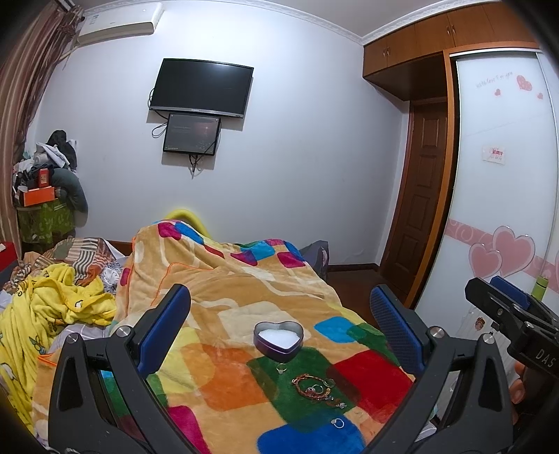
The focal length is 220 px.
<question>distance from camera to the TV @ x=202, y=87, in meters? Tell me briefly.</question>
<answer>1.23 meters, roughly.</answer>
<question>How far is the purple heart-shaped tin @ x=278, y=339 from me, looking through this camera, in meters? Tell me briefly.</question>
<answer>Somewhere near 0.38 meters.</answer>
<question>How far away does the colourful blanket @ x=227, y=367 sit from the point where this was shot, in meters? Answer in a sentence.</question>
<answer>I'd say 0.28 meters.</answer>
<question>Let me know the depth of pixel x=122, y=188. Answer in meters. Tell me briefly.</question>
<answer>About 1.31 meters from the camera.</answer>
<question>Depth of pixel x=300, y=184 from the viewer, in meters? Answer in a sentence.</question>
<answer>That's 1.77 meters.</answer>
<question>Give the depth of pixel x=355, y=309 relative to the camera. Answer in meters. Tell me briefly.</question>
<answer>Depth: 1.53 meters.</answer>
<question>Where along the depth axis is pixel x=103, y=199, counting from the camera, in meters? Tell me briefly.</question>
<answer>Roughly 1.26 meters.</answer>
